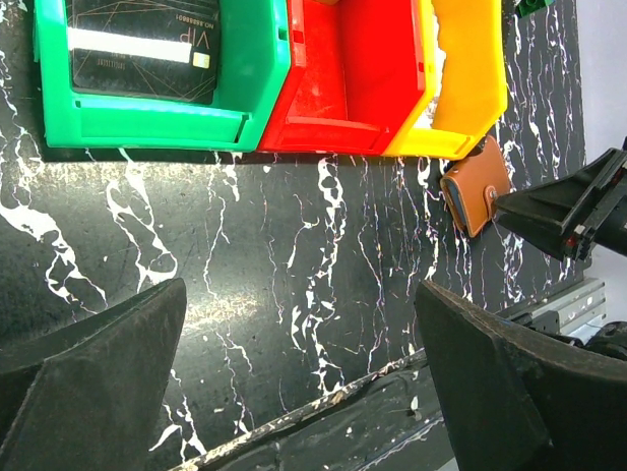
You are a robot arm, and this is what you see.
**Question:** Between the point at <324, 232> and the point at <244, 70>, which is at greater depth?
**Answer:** Measured from the camera, the farther of the point at <324, 232> and the point at <244, 70> is the point at <324, 232>.

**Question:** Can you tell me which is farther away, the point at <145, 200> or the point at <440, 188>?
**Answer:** Seen from the camera, of the point at <145, 200> and the point at <440, 188> the further one is the point at <440, 188>.

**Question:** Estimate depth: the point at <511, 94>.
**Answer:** From the lens, the point at <511, 94> is about 533 mm away.

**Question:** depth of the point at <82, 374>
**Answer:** From the viewpoint of this photo, the point at <82, 374> is 79 mm away.

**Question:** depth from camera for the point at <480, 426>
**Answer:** Relative to the camera, the point at <480, 426> sits at a depth of 96 mm.

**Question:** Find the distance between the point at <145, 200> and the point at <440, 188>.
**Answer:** Measured point to point, the point at <145, 200> and the point at <440, 188> are 309 mm apart.

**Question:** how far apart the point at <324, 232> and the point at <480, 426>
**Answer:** The actual distance between the point at <324, 232> and the point at <480, 426> is close to 251 mm.

